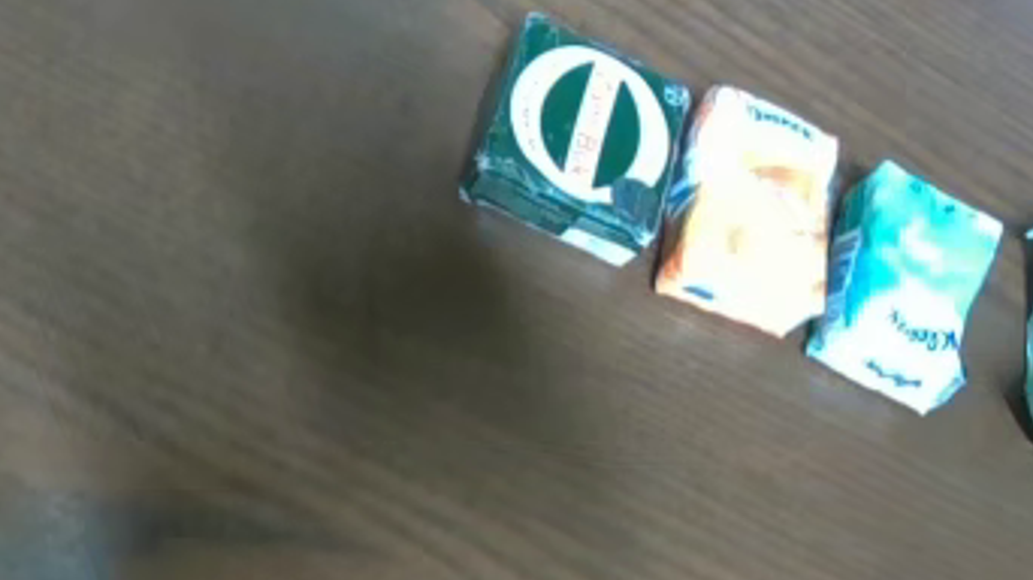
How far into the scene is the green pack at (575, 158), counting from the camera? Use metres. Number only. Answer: 0.31
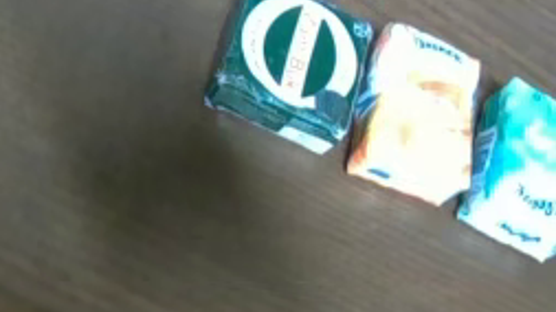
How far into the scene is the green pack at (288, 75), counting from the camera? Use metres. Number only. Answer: 0.31
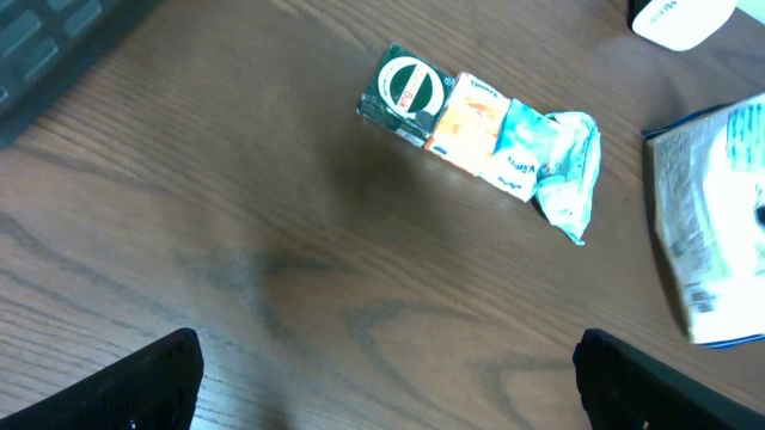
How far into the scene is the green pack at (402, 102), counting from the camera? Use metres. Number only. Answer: 0.30
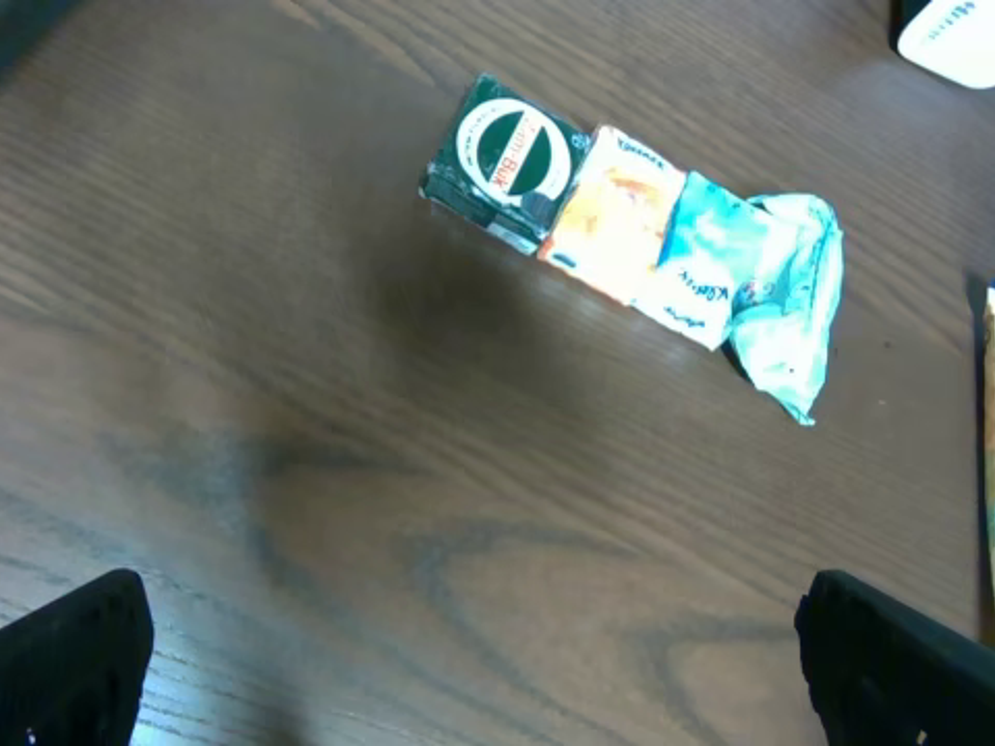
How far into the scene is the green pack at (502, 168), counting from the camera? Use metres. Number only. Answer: 0.31
